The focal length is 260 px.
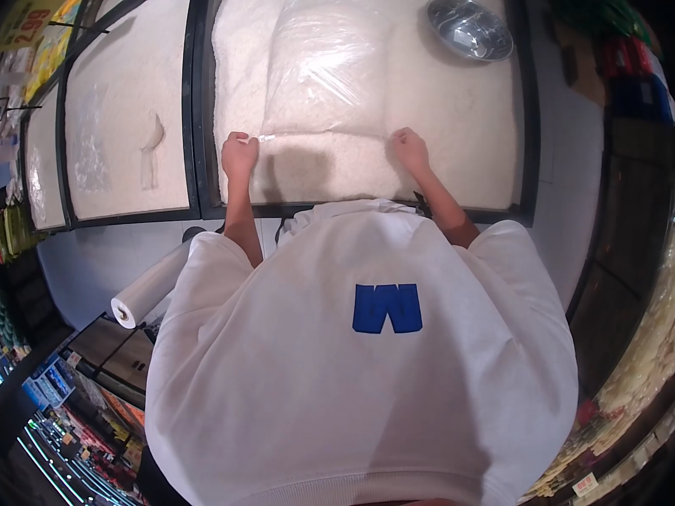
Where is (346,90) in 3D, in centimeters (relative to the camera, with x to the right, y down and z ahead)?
(2.0, -31.1, 42.8)

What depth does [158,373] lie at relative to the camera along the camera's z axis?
0.470 feet

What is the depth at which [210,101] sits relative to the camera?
0.476 m

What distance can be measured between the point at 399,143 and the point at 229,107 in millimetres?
385

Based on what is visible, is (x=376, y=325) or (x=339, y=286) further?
(x=339, y=286)

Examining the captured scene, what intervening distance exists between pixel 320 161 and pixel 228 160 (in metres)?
0.187

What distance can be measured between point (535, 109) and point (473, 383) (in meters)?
0.603

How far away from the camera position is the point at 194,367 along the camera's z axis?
0.502ft

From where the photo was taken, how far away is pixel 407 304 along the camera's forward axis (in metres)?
0.198

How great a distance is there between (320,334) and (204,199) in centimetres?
48.9

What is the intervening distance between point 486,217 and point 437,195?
0.279 metres

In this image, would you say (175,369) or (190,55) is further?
(190,55)

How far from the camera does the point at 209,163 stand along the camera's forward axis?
1.707 feet

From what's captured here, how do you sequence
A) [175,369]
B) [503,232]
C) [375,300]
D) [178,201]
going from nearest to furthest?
1. [175,369]
2. [375,300]
3. [503,232]
4. [178,201]

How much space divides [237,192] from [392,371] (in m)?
0.375

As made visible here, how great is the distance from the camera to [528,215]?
1.593ft

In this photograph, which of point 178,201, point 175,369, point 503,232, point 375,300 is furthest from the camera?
point 178,201

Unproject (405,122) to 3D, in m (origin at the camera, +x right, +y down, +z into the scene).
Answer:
(0.159, -0.299, 0.528)

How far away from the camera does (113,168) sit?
53.9 cm

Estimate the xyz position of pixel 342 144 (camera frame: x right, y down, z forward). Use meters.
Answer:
(0.011, -0.232, 0.521)

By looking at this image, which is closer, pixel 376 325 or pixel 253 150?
pixel 376 325

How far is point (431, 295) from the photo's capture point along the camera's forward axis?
0.203 meters

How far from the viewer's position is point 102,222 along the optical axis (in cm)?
54.7
